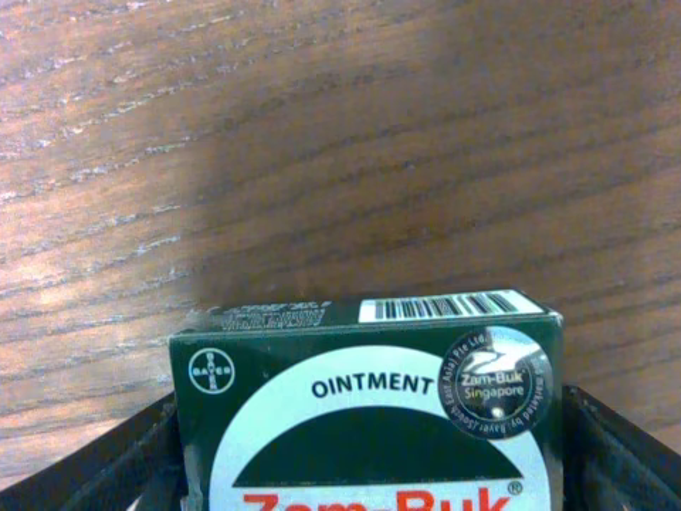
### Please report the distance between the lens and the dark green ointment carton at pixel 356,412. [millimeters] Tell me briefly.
It's about 71 mm away.

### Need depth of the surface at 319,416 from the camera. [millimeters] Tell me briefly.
About 72 mm.

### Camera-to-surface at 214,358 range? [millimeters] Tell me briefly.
Looks like 73 mm.

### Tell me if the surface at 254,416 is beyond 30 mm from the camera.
yes

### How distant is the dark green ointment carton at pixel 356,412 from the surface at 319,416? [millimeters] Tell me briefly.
Roughly 6 mm in a straight line.

